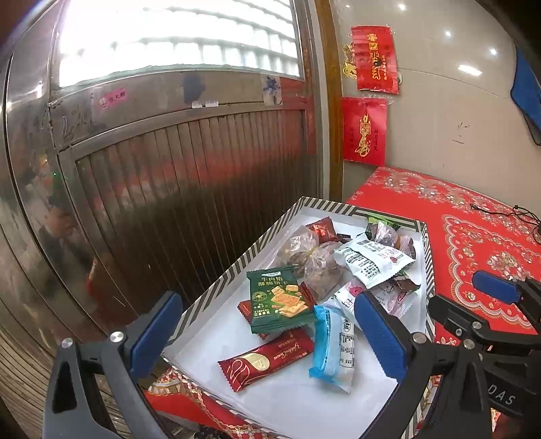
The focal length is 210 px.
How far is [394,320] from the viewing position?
0.240ft

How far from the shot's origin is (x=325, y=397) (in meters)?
0.127

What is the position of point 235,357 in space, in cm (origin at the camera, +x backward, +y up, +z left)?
(-16.1, -11.2, 2.8)

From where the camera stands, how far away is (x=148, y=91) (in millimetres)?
211

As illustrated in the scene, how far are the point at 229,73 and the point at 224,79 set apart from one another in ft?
0.070

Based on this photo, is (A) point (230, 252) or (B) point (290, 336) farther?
(A) point (230, 252)

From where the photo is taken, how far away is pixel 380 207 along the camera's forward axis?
0.386 metres

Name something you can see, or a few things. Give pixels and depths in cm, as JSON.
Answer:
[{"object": "snacks", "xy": [324, 290], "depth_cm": 21.6}, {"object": "red bar wrapper", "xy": [267, 358], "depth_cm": 15.8}, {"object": "green cracker pack", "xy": [279, 300], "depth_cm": 17.7}, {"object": "white barcoded pouch", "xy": [372, 260], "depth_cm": 17.8}, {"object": "blue-and-white packet", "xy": [333, 344], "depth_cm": 14.4}]

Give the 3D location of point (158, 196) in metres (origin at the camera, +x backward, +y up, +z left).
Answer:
(-0.296, 0.058, 0.173)

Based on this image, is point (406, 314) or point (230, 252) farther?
point (230, 252)

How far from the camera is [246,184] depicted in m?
0.456

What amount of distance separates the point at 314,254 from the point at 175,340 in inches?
6.89

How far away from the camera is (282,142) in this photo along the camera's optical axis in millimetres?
519

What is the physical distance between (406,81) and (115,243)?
2.989 ft

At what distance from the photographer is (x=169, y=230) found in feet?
1.086

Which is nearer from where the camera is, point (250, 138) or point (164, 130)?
point (164, 130)

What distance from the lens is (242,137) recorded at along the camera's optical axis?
40.2 cm

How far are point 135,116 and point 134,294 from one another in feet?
0.924
